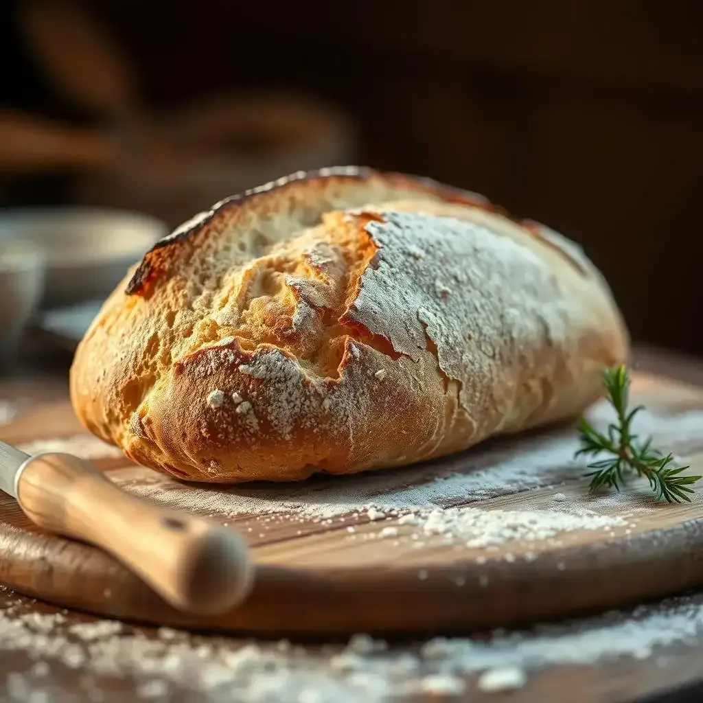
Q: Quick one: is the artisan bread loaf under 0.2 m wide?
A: yes
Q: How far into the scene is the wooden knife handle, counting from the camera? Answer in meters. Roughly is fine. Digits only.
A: 0.56
